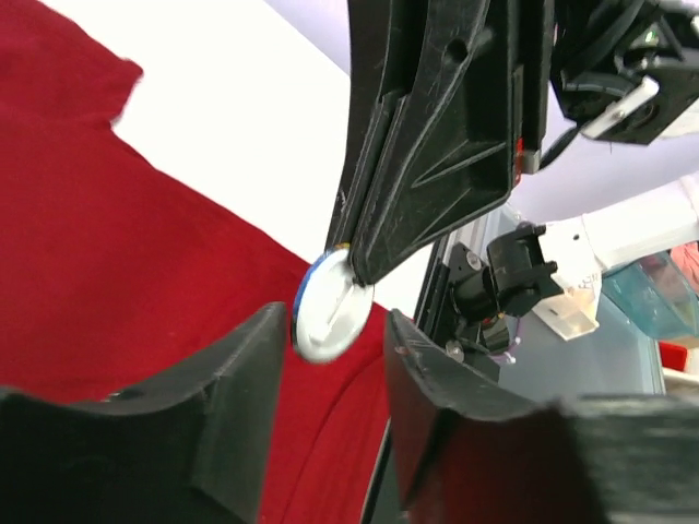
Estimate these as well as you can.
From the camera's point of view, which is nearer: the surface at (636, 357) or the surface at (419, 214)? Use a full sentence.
Looking at the surface at (636, 357) and the surface at (419, 214), what sits nearer the lens is the surface at (419, 214).

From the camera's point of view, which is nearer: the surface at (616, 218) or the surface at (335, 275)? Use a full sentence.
Looking at the surface at (616, 218) and the surface at (335, 275), what sits nearer the lens is the surface at (335, 275).

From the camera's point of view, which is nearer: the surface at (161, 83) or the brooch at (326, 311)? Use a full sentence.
Looking at the surface at (161, 83) and the brooch at (326, 311), what sits nearer the lens is the brooch at (326, 311).

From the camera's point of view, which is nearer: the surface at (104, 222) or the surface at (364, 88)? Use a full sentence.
Looking at the surface at (104, 222) and the surface at (364, 88), what sits nearer the lens is the surface at (364, 88).

